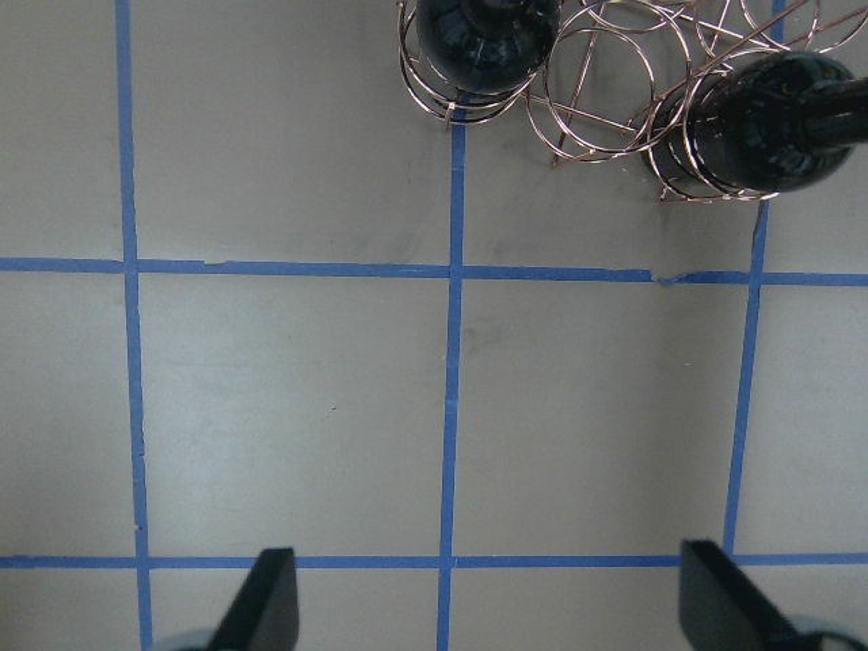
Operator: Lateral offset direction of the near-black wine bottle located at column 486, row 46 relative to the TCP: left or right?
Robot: right
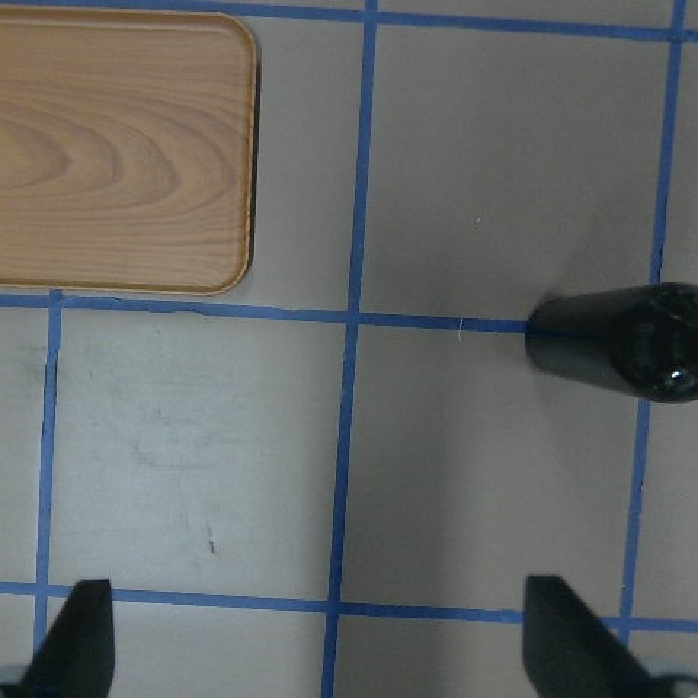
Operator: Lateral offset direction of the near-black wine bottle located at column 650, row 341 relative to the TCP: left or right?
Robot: right
